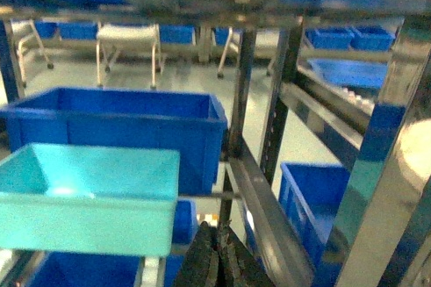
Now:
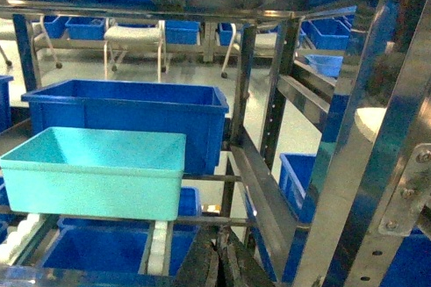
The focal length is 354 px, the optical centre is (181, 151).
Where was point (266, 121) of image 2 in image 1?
[267, 131]
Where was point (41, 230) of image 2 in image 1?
[16, 267]
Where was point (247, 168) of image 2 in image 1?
[246, 185]
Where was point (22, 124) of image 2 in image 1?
[0, 138]
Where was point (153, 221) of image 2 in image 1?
[143, 257]
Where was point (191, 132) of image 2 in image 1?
[186, 148]
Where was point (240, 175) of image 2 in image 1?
[240, 191]
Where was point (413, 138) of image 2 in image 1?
out of view
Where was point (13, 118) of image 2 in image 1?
out of view
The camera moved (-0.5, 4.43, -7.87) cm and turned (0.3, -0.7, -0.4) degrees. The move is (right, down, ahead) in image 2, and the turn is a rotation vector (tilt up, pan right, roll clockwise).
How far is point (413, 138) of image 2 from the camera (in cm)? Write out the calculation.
Same point in image 1: out of view, so can't triangulate
Depth ~ 35.7 cm
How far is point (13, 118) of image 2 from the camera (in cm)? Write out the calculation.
Same point in image 1: out of view, so can't triangulate
Depth ~ 120.6 cm
